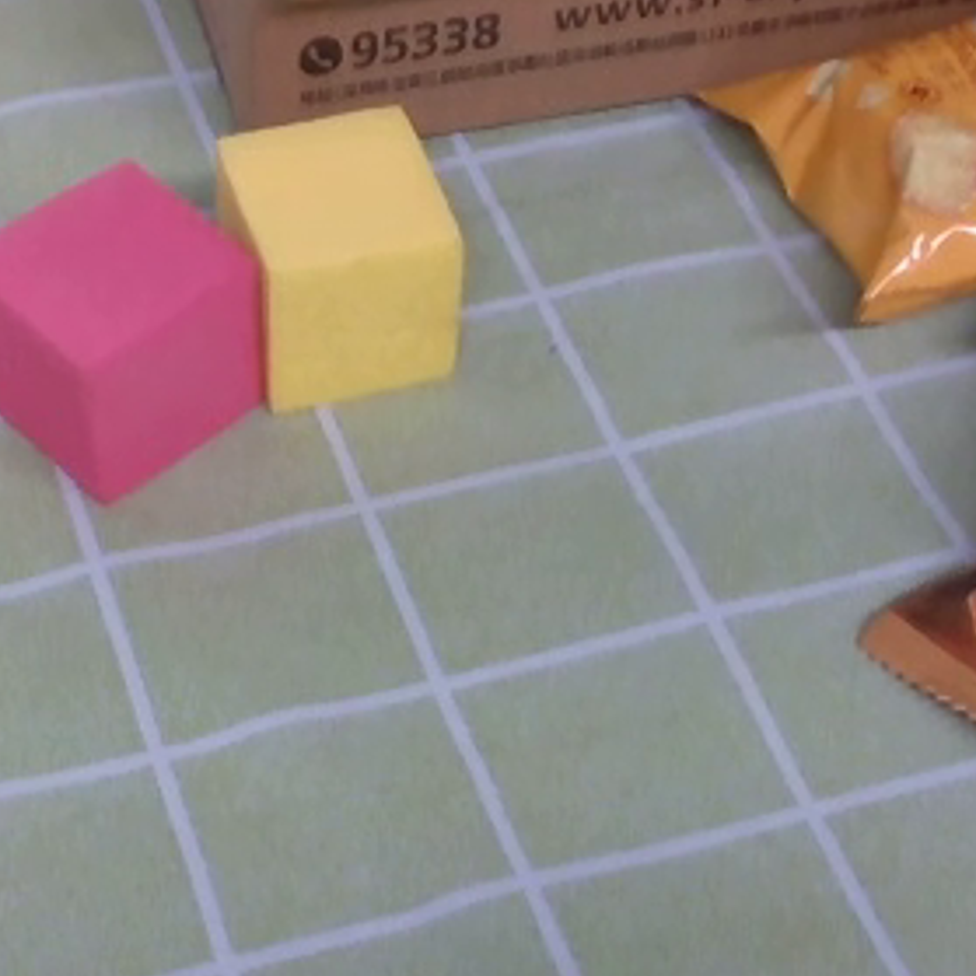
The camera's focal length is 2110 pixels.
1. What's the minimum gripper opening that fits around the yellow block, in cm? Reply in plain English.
It's about 3.5 centimetres across.
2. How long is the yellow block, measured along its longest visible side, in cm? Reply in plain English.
Around 5.0 centimetres, longest side.
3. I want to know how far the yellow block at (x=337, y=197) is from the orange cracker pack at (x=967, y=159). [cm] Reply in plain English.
Roughly 12.2 centimetres.
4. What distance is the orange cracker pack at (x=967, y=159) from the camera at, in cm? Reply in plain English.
Maybe 40.1 centimetres.
